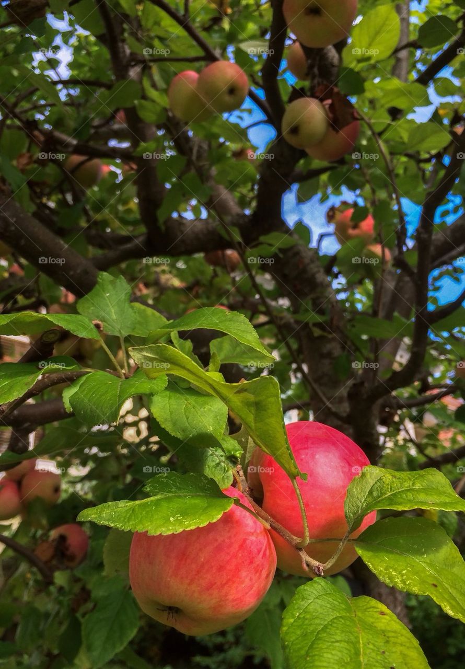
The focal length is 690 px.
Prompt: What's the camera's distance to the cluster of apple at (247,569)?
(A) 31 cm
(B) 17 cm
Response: (A)

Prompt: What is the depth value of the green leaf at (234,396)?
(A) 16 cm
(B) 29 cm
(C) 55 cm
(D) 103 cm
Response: (B)

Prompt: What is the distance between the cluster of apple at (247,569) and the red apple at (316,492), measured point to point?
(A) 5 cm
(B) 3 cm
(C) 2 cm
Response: (A)

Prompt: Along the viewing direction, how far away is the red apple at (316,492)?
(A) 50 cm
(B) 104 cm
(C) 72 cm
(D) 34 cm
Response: (D)

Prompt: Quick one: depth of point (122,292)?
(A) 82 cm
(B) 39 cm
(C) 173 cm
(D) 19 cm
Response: (B)

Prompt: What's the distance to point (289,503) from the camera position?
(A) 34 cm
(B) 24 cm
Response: (A)

